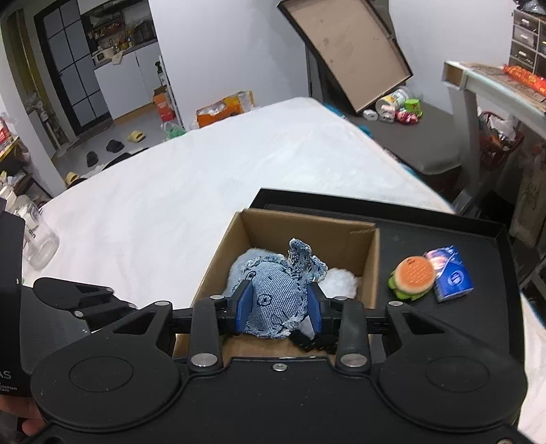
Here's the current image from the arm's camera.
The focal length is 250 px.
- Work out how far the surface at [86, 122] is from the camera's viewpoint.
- The surface at [86, 122] sits about 235.3 centimetres away.
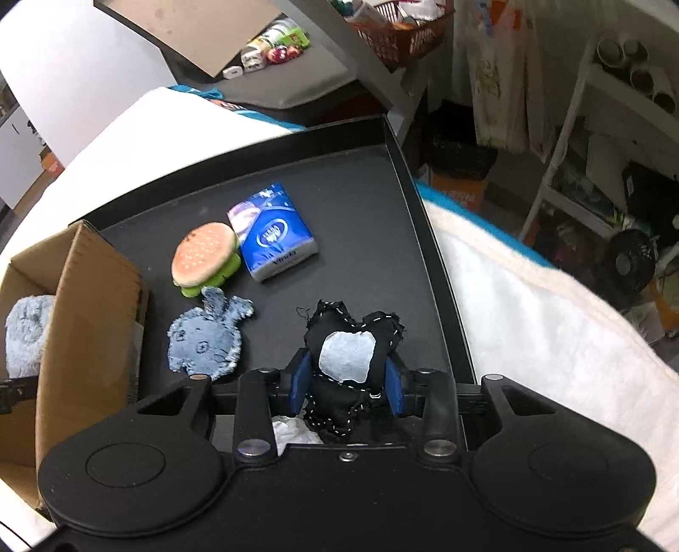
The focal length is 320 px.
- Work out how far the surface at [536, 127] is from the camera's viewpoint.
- The surface at [536, 127] sits about 40.8 centimetres away.
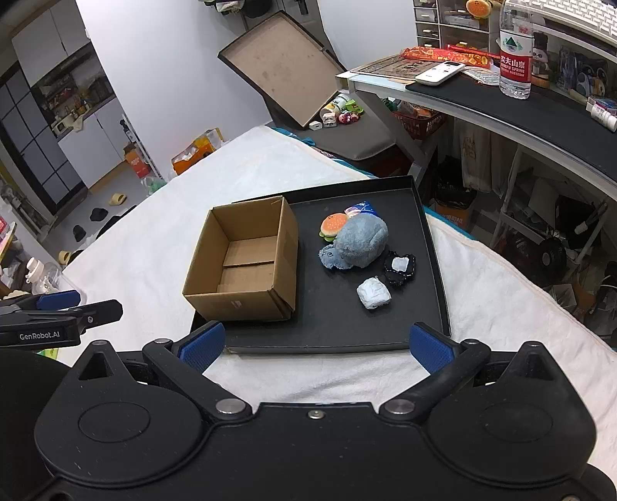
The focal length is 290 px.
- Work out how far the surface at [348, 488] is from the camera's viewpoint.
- The surface at [348, 488] sits about 3.5 centimetres away.
